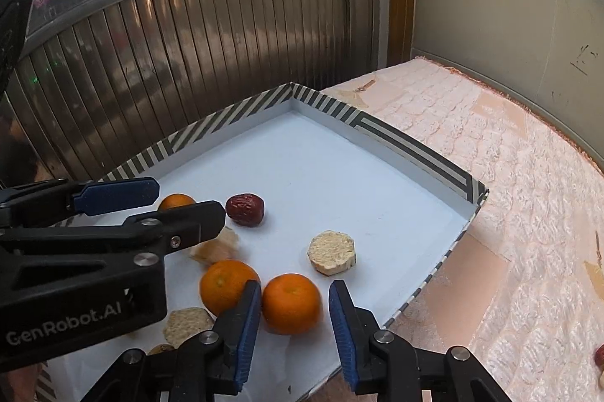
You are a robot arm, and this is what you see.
**Question:** Is the beige round slice at (331, 253) slimmer than 0.048 m? Reply YES or NO.
**Answer:** YES

**Question:** Toward the orange at (292, 304), how far does the beige round slice at (331, 253) need to go in each camera direction: left/right, up/down, forward/back?
**Answer:** left by 0.023 m, down by 0.020 m and back by 0.031 m

